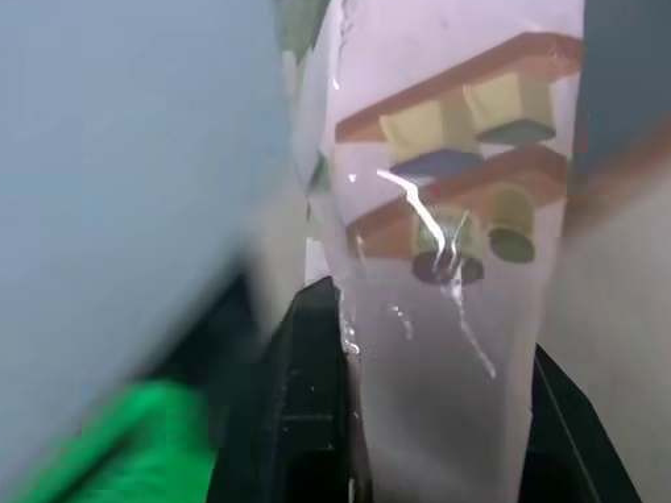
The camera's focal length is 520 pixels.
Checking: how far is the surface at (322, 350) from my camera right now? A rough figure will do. 7 centimetres
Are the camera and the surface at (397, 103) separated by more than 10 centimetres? no
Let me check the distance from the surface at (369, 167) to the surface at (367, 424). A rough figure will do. 3 centimetres
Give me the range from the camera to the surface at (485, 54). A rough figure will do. 6 centimetres
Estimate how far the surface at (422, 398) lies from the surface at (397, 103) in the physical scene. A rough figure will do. 3 centimetres
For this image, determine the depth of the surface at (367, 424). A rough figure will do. 6 centimetres
